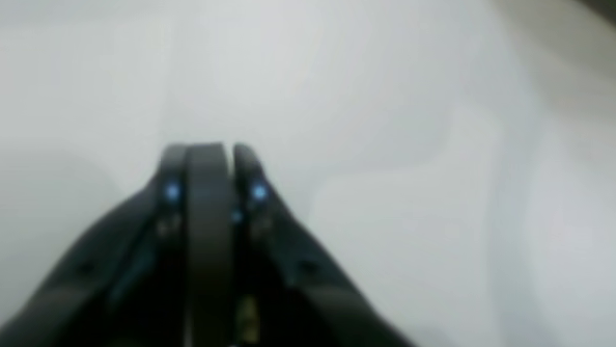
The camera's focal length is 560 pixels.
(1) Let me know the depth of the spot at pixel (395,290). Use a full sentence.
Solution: The camera is separated from the spot at pixel (395,290) by 14.4 centimeters.
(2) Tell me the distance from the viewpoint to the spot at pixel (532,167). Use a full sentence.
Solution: The spot at pixel (532,167) has a depth from the camera of 15.5 centimeters.
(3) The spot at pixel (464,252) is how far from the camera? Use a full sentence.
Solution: The distance from the camera to the spot at pixel (464,252) is 14.9 centimeters.
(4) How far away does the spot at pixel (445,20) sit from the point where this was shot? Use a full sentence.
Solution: The spot at pixel (445,20) is at a depth of 15.2 centimeters.
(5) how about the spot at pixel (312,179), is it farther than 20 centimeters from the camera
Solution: No.
